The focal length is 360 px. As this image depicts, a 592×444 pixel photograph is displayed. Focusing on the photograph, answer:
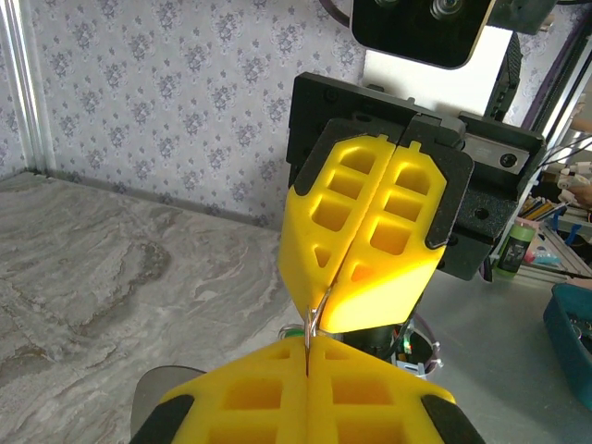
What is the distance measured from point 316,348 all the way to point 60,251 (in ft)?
2.08

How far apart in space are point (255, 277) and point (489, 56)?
20.67 inches

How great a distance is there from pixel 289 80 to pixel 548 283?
26.77 inches

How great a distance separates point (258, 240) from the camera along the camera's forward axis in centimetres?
71.2

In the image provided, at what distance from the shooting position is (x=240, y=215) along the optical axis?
0.84m

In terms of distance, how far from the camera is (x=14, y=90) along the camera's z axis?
74.5 centimetres

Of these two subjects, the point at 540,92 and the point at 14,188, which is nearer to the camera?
the point at 540,92

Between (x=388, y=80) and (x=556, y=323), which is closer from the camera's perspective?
(x=388, y=80)

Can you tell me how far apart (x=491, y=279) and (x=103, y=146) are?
2.908ft

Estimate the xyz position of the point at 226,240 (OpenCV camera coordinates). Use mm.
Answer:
(-141, 33, 692)

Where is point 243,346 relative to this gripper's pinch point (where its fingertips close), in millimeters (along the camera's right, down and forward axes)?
(-77, 130, 390)

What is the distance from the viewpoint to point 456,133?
12.6 cm

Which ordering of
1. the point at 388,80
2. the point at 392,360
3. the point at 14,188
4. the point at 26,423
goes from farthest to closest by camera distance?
the point at 14,188
the point at 392,360
the point at 26,423
the point at 388,80

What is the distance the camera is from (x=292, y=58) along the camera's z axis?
2.215ft

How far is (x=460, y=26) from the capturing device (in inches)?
4.38

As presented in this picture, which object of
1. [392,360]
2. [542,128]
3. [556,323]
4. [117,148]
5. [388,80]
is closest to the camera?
[388,80]

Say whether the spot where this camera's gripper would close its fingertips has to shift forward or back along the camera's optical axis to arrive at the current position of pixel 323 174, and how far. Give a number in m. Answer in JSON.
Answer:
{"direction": "forward", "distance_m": 0.024}

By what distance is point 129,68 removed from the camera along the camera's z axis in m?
0.73

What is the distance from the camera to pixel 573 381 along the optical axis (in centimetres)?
50.4

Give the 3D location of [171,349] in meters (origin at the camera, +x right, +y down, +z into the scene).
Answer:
(-0.164, 0.161, 0.458)

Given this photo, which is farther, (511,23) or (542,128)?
(542,128)

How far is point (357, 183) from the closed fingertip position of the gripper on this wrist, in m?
0.06

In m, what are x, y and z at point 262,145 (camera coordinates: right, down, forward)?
(-0.080, -0.161, 0.760)

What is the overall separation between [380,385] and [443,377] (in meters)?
0.50

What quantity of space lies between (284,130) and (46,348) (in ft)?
1.75

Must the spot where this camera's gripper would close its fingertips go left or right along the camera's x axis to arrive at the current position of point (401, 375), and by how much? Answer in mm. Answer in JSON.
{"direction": "right", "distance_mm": 18}

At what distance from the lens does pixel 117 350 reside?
0.44 meters
